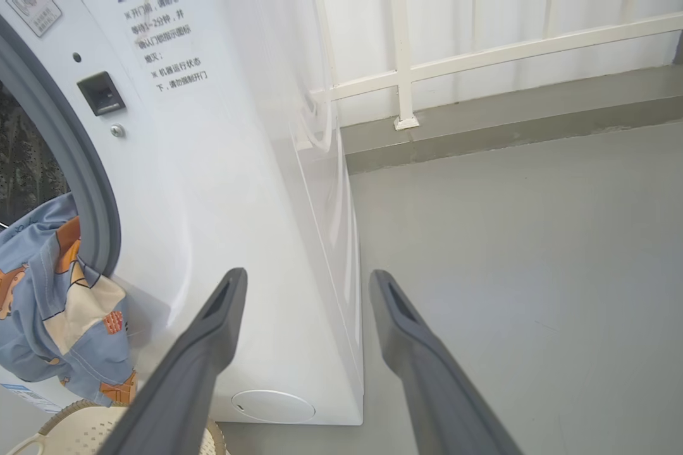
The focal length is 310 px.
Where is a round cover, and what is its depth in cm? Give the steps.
Pixel: (273, 405)
Edge pixels: (232, 404), (314, 408)
Size in the image = sqrt((314 - 232)^2 + (408 - 404)^2) = 82 px
Physical size ≈ 10.3 cm
Depth = focal length * physical size / size in the image = 310 * 10.3 / 82 = 38.9 cm
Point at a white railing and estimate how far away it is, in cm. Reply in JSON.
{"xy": [400, 62], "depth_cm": 77.2}
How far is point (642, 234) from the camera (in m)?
0.486
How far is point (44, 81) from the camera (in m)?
0.176
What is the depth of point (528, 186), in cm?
65.8
